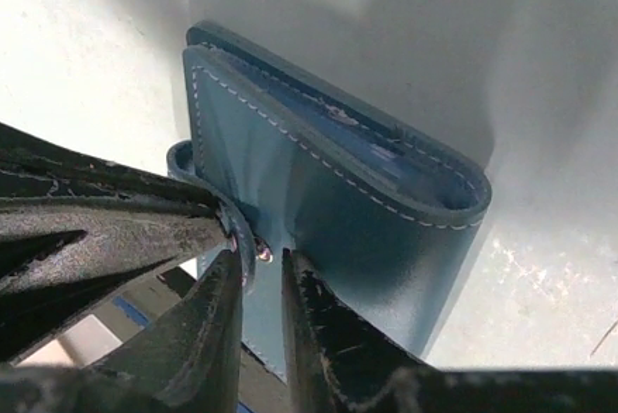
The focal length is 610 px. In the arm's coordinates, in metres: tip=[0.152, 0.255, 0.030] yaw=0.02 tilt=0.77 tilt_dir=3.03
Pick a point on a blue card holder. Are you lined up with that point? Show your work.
Blue card holder: pixel (344, 189)
Going straight down, the gripper lands at: (312, 217)
Gap right in the picture ≈ 0.019 m
Gap up in the picture ≈ 0.035 m
Picture right, in the arm's axes = (cos(yaw), sin(yaw)) = (cos(0.02), sin(0.02)) = (1.000, 0.020)
Picture up, in the arm's axes = (-sin(yaw), cos(yaw)) = (-0.020, 1.000)
Move = gap right · picture right + gap up · picture up = 0.019 · (1.000, 0.020) + 0.035 · (-0.020, 1.000) = (0.018, 0.035) m
Goal = tip + move = (0.152, 0.255) + (0.018, 0.035) = (0.170, 0.290) m
Distance to move = √(0.018² + 0.035²) = 0.039 m
Lined up (within 0.02 m)? 0.039 ≥ 0.02, so no
